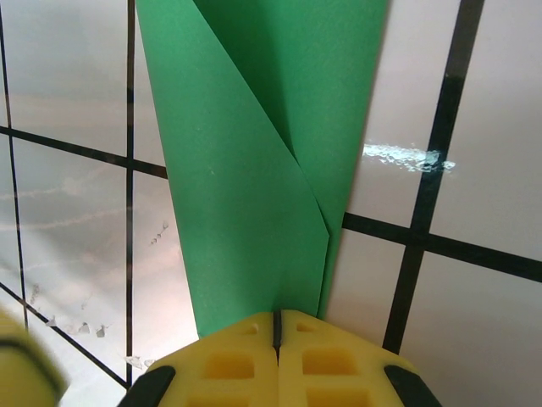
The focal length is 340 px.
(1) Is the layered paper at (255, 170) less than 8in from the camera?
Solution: Yes.
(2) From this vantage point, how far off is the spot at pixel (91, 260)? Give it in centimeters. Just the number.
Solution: 15
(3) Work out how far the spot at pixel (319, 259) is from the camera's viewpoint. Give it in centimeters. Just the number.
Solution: 9
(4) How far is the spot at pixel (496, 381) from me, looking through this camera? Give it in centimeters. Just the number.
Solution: 7
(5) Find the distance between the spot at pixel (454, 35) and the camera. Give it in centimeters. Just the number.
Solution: 6
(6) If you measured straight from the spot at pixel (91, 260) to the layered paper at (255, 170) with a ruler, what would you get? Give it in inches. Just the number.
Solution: 4
